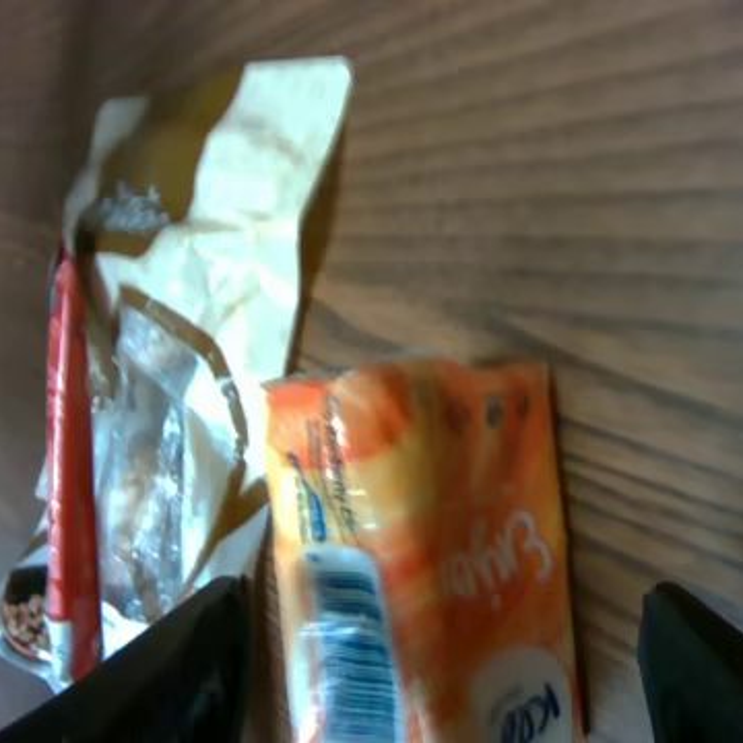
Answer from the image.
> How much left-right adjustment before the fingers are lined up with the barcode near (360, 690)?
left: 0.013 m
> lateral delta fingertips to the orange packet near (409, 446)
left: 0.006 m
> In the direction the gripper is pointing, how far off is the orange packet?
0.009 m
